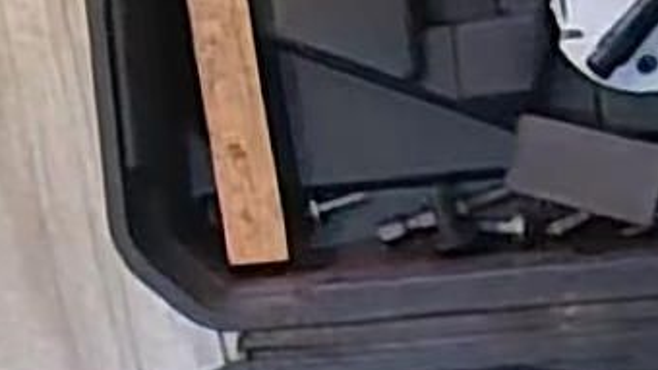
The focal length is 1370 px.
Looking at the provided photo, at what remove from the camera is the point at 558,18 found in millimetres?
356

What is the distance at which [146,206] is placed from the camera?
1.167 ft

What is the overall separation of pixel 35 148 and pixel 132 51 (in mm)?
63

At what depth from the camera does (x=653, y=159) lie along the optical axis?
0.346m

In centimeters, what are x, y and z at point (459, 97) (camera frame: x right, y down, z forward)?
(3.4, -2.3, 36.1)

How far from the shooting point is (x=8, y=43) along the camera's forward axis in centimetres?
40.7

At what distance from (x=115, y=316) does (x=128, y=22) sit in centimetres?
9.3

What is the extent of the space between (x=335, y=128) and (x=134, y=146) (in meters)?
0.061

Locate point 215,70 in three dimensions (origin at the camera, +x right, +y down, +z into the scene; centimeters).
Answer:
(-3.1, -3.1, 37.0)

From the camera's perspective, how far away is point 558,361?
33.4 cm

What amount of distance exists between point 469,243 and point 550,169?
0.102ft

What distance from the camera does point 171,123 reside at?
0.369 metres

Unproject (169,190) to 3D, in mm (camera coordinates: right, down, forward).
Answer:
(-43, 2, 365)

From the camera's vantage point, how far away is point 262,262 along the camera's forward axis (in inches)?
14.53

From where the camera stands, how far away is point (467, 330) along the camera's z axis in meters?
0.338

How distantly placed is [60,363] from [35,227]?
4.1 centimetres

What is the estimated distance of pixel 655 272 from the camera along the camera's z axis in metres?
0.331

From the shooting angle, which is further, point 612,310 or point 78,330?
point 78,330

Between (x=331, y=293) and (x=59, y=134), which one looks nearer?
(x=331, y=293)

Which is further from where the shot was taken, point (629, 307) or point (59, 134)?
point (59, 134)

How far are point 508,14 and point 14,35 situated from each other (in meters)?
0.147
